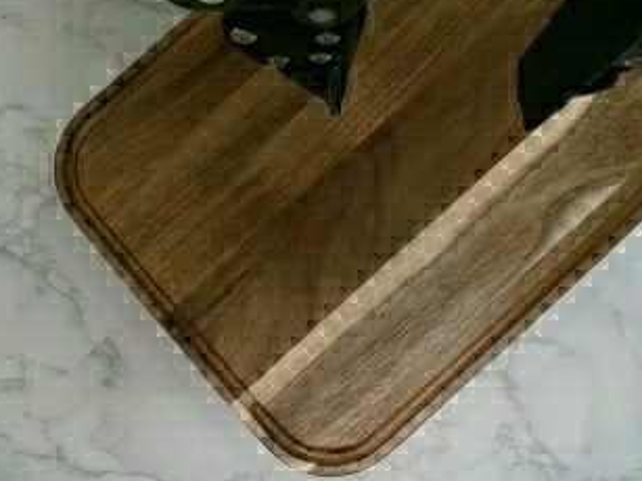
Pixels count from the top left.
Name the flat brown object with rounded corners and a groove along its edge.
A wooden cutting board
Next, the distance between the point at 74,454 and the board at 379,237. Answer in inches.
Approximately 9.9 inches
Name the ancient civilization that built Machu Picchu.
The Inca
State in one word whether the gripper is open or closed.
Open
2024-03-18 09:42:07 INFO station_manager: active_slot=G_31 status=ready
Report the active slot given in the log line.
The active slot is G_31.
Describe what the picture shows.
A wooden cutting board lies on a white marble-patterned surface, with the black jaws of a gripper visible at the top.
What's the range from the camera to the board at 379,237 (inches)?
Approximately 17.2 inches
